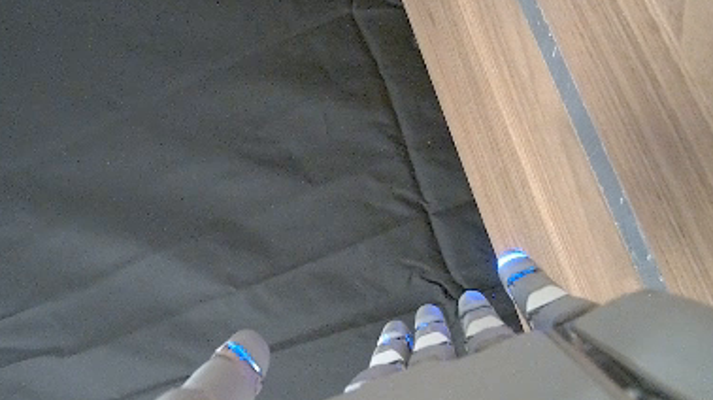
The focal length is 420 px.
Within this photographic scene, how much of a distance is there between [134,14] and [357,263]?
0.499 m

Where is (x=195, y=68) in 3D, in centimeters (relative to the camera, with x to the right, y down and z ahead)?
(-24.2, -17.5, 64.0)

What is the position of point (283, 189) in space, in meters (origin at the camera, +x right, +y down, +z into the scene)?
(-0.103, -0.010, 0.585)

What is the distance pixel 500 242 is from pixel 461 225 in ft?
0.267

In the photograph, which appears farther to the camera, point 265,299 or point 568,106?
point 265,299

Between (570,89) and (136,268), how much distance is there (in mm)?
575

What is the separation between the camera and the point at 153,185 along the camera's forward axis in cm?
61.1

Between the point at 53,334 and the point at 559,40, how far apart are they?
71.0 centimetres

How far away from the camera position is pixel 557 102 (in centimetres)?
27.5

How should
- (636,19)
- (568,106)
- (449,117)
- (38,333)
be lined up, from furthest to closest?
(38,333), (449,117), (568,106), (636,19)

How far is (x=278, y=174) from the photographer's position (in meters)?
0.590

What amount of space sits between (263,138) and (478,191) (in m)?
0.302

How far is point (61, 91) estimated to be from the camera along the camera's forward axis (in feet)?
2.175

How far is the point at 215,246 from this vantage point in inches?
22.88

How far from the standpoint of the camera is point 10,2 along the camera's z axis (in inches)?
27.91

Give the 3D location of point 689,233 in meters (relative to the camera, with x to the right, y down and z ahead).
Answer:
(0.146, 0.015, 0.191)

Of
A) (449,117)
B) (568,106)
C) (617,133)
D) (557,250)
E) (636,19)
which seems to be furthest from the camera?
(449,117)

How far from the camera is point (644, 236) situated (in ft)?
0.729

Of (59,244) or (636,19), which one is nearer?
(636,19)

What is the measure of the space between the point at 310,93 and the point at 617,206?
1.466 ft

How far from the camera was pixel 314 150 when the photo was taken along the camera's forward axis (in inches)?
23.27

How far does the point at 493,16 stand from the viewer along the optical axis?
13.13 inches

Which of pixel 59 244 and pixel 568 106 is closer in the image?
pixel 568 106
